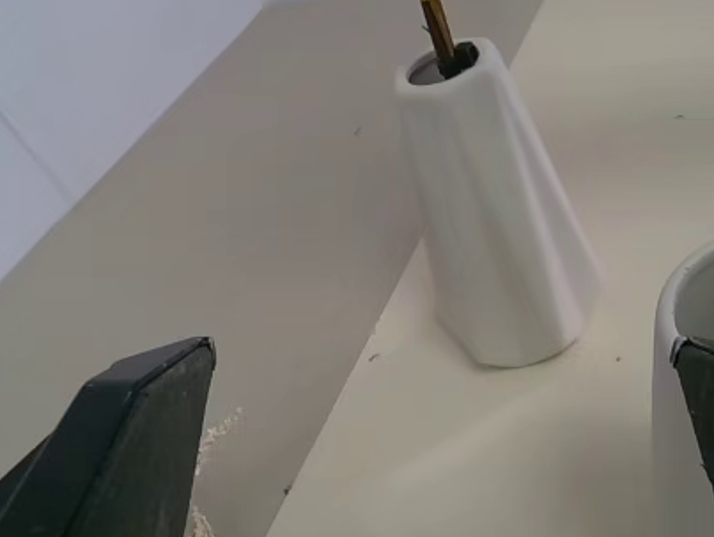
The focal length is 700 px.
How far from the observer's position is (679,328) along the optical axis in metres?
0.159

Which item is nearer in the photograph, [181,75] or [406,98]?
[406,98]

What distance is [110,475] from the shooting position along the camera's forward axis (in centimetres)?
6.6

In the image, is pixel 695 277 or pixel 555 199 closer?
pixel 695 277

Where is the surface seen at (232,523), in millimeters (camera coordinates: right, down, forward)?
(-60, 125, 333)

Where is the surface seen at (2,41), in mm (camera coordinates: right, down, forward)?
(-321, -206, 650)

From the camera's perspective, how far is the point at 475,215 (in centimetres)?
28.8

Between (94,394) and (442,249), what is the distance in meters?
0.242

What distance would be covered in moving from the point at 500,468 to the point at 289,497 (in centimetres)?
10.4

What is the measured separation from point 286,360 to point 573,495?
0.190 metres

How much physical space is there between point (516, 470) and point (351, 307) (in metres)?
0.160

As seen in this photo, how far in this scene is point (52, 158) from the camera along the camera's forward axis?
2.269ft

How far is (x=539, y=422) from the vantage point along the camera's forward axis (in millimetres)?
308

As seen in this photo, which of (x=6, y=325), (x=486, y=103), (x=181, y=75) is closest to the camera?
(x=486, y=103)

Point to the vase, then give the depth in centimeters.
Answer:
(491,210), 28.6 centimeters

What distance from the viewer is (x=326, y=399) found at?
0.372 m

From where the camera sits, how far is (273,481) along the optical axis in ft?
1.128

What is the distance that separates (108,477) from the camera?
0.215 feet
